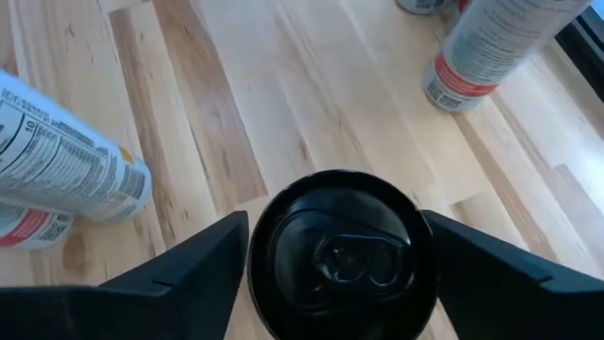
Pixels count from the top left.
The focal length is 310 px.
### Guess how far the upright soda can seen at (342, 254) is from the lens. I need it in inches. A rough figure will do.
It's roughly 3 in from the lens.

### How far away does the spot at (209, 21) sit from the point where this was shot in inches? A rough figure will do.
It's about 12 in away.

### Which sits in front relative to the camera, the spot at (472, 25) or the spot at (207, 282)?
It looks like the spot at (207, 282) is nearer.

